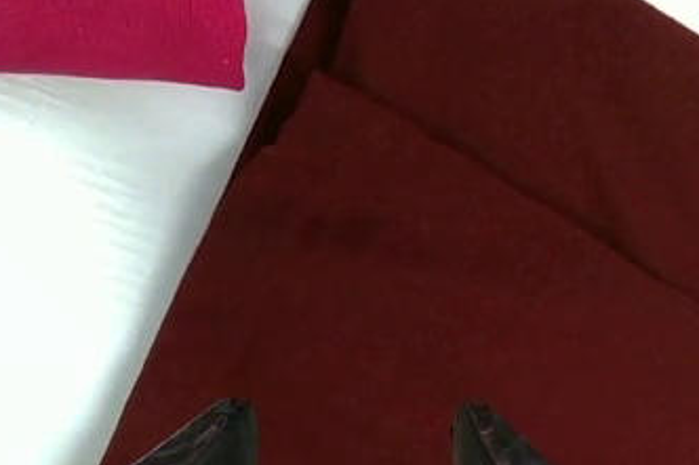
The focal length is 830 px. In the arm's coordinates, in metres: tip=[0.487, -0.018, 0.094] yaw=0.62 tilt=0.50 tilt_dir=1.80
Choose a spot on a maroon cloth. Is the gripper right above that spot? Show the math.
Maroon cloth: pixel (516, 196)
Spot straight below the gripper: (305, 275)
Offset right in the picture: about 0.056 m
Offset up in the picture: about 0.018 m
Picture right, in the arm's axes = (cos(yaw), sin(yaw)) = (cos(0.62), sin(0.62)) = (0.814, 0.581)
Picture up, in the arm's axes = (-sin(yaw), cos(yaw)) = (-0.581, 0.814)
Move = offset right * picture right + offset up * picture up = 0.056 * (0.814, 0.581) + 0.018 * (-0.581, 0.814) = (0.035, 0.047) m
Goal = tip + move = (0.487, -0.018) + (0.035, 0.047) = (0.522, 0.029) m
Length of the move = sqrt(0.035^2 + 0.047^2) = 0.059 m
Lined up (within 0.02 m)? 0.059 >= 0.02, so no
